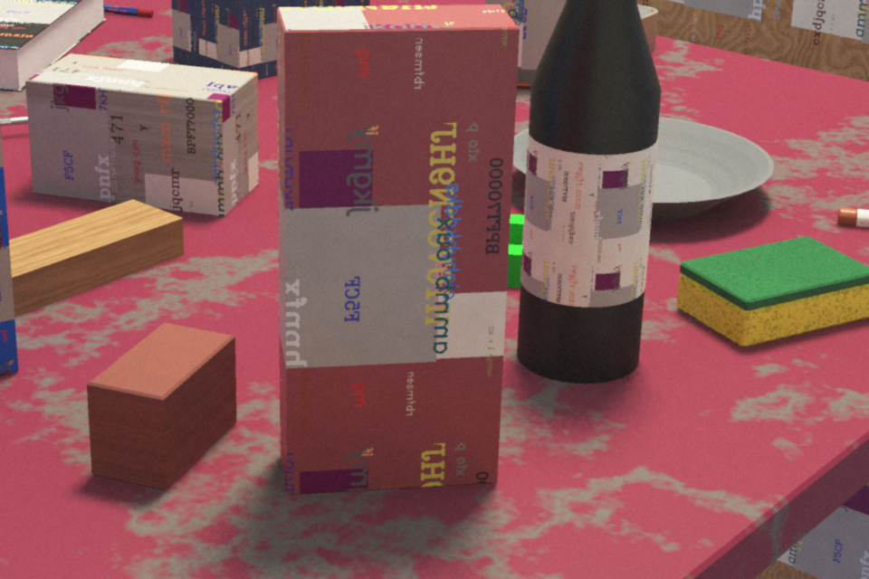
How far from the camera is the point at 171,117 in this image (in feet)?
3.285

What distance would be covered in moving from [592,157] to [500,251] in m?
0.108

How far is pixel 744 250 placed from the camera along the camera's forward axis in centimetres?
92.3

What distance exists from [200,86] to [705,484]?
41.8 cm

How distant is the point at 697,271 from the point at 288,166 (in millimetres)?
296

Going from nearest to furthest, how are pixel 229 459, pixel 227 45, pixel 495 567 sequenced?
pixel 495 567 → pixel 229 459 → pixel 227 45

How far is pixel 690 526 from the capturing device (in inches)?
28.14

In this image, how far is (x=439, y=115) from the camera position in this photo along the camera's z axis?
672mm

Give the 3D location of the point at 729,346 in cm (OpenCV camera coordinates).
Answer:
(14.8, 2.8, 87.6)

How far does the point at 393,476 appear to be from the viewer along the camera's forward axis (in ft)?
2.404

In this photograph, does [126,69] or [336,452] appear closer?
[336,452]

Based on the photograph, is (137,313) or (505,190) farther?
(137,313)

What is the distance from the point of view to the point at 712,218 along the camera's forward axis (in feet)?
3.409

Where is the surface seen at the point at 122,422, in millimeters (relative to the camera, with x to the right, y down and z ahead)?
(-129, 55, 723)

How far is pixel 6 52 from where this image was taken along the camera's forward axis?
1220 millimetres

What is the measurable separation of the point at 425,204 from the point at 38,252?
298 millimetres

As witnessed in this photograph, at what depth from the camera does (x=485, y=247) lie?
0.697 m
